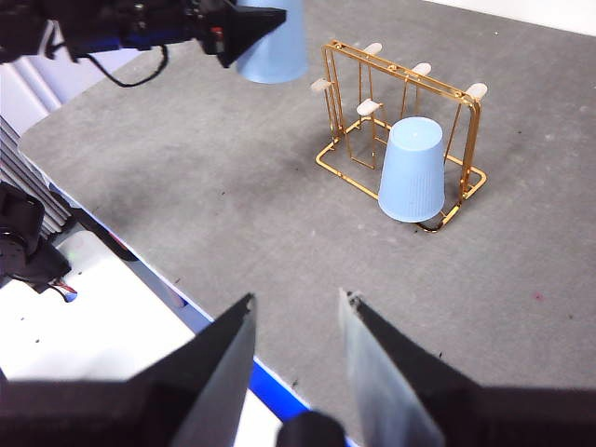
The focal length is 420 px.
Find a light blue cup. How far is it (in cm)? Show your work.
Pixel: (413, 177)
Endpoints: (411, 117), (411, 222)
Span in pixels = 222 - 117 = 105 px
True span ~ 12.4 cm
Distance from the camera = focal length * true span / span in pixels = 420 * 12.4 / 105 = 49.6 cm
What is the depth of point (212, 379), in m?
0.08
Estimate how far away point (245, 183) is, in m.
0.66
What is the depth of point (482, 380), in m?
0.44
